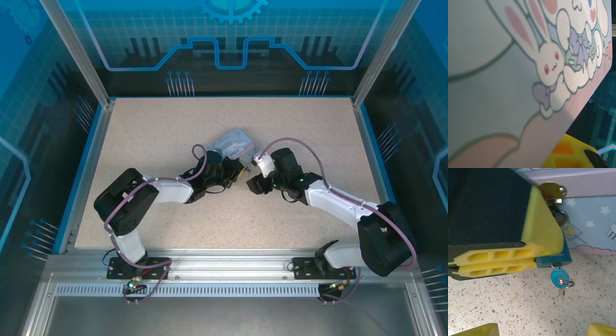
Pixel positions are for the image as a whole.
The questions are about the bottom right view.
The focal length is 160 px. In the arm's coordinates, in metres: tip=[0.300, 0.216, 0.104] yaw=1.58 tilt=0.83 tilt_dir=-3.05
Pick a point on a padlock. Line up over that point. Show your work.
Padlock: pixel (552, 257)
Spot straight below the gripper: (550, 332)
Gap right in the picture ~ 0.006 m
Gap up in the picture ~ 0.044 m
Picture right, in the arm's axes = (cos(yaw), sin(yaw)) = (cos(1.58), sin(1.58)) = (-0.009, 1.000)
Picture up, in the arm's axes = (-sin(yaw), cos(yaw)) = (-1.000, -0.009)
Move = gap right * picture right + gap up * picture up = 0.006 * (-0.009, 1.000) + 0.044 * (-1.000, -0.009) = (-0.044, 0.006) m
New position = tip + move = (0.300, 0.216) + (-0.044, 0.006) = (0.256, 0.222) m
Distance to move = sqrt((-0.044)**2 + 0.006**2) = 0.044 m
Lined up before the move (within 0.02 m)? 0.044 >= 0.02, so no
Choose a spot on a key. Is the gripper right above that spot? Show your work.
Key: pixel (559, 279)
Spot straight below the gripper: (550, 332)
Gap right in the picture ~ 0.010 m
Gap up in the picture ~ 0.032 m
Picture right, in the arm's axes = (cos(yaw), sin(yaw)) = (cos(1.58), sin(1.58)) = (-0.009, 1.000)
Picture up, in the arm's axes = (-sin(yaw), cos(yaw)) = (-1.000, -0.009)
Move = gap right * picture right + gap up * picture up = 0.010 * (-0.009, 1.000) + 0.032 * (-1.000, -0.009) = (-0.032, 0.010) m
New position = tip + move = (0.300, 0.216) + (-0.032, 0.010) = (0.268, 0.226) m
Distance to move = sqrt((-0.032)**2 + 0.010**2) = 0.034 m
Lined up (within 0.02 m)? 0.034 >= 0.02, so no
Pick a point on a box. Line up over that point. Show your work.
Box: pixel (614, 222)
Spot straight below the gripper: (550, 332)
Gap right in the picture ~ 0.054 m
Gap up in the picture ~ 0.074 m
Picture right, in the arm's axes = (cos(yaw), sin(yaw)) = (cos(1.58), sin(1.58)) = (-0.009, 1.000)
Picture up, in the arm's axes = (-sin(yaw), cos(yaw)) = (-1.000, -0.009)
Move = gap right * picture right + gap up * picture up = 0.054 * (-0.009, 1.000) + 0.074 * (-1.000, -0.009) = (-0.074, 0.053) m
New position = tip + move = (0.300, 0.216) + (-0.074, 0.053) = (0.226, 0.269) m
Distance to move = sqrt((-0.074)**2 + 0.053**2) = 0.091 m
Lined up before the move (within 0.02 m)? 0.091 >= 0.02, so no
